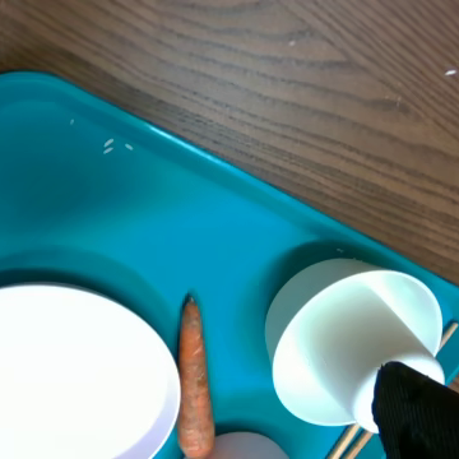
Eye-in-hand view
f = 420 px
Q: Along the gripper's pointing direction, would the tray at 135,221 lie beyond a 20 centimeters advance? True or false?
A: false
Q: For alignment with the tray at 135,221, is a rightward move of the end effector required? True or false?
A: false
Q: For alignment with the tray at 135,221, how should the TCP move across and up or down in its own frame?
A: left 2.6 centimeters, down 3.8 centimeters
